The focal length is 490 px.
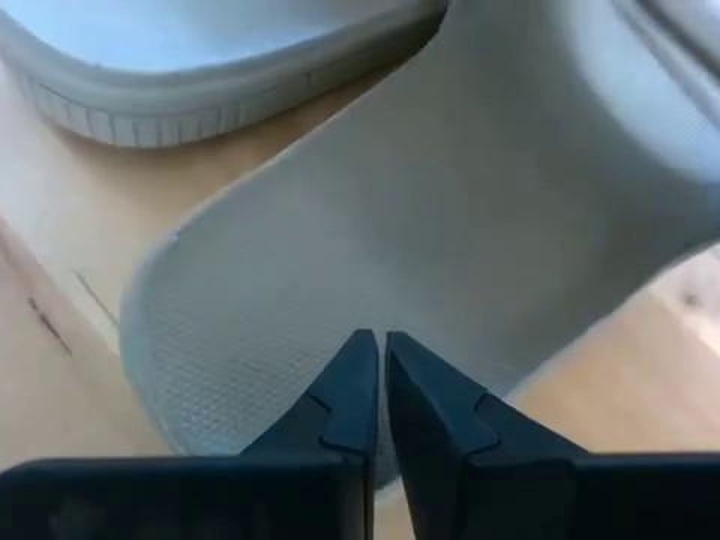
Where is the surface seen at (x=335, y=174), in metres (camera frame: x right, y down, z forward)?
(-0.007, -0.025, 0.130)

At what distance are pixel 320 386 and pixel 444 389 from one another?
20 millimetres

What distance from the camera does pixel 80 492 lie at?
0.109ft

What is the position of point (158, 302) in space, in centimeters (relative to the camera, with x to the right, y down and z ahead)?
(-4.7, 0.7, 11.2)

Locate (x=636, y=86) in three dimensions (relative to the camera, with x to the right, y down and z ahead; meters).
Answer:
(0.075, -0.050, 0.133)

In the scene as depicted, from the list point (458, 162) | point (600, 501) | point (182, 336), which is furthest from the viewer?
point (458, 162)

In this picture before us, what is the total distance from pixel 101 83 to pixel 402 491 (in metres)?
0.120

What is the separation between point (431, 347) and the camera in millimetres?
117

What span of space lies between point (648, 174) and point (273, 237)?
0.100 meters

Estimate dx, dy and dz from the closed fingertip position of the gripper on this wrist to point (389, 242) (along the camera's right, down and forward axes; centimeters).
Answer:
(0.0, -2.5, 1.4)

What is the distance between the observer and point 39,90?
0.377ft

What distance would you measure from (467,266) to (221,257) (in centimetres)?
6.1

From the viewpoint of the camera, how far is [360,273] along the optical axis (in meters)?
0.121

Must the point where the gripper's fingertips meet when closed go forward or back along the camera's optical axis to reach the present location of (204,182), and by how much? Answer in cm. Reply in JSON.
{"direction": "forward", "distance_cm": 2.9}

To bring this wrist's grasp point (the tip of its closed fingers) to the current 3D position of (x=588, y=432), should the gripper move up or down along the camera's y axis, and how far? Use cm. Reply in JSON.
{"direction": "down", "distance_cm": 2.7}

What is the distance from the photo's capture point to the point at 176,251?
116mm

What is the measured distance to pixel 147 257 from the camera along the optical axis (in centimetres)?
11.6

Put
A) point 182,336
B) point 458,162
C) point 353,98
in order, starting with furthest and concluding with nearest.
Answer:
1. point 353,98
2. point 458,162
3. point 182,336

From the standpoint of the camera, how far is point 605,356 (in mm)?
145

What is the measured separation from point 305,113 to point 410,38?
0.040 metres

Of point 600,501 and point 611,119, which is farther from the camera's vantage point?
point 611,119

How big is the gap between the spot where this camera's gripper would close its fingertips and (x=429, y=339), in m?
0.013

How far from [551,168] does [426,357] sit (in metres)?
0.073

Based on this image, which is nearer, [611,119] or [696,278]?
[611,119]

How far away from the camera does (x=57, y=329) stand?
11.6 cm

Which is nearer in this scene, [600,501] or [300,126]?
[600,501]

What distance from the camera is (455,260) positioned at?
124 mm
